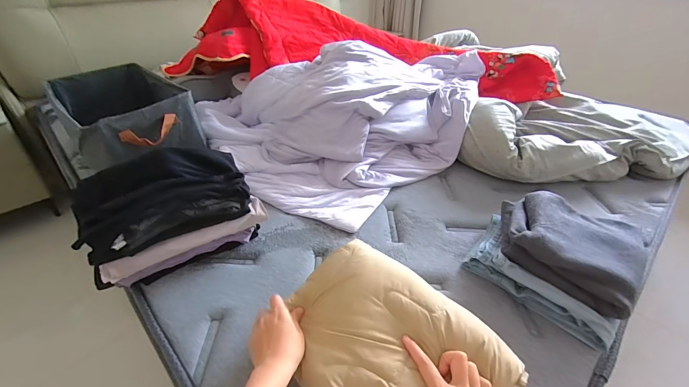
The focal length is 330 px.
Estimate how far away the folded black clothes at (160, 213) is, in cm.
64.5
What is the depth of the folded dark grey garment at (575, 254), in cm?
62.4
